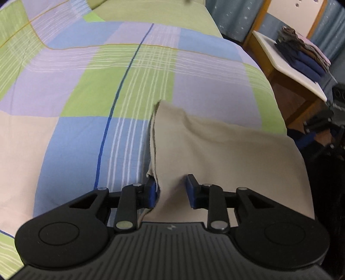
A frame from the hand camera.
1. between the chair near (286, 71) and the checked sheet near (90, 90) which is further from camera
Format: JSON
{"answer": "chair"}
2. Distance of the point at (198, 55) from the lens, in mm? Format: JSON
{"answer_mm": 270}
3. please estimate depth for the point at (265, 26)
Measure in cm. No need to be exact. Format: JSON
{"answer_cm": 114}
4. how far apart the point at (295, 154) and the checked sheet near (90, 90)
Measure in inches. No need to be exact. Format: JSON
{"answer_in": 12}
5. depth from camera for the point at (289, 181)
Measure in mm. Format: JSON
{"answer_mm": 170}
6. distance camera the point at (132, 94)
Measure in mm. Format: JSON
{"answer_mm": 198}
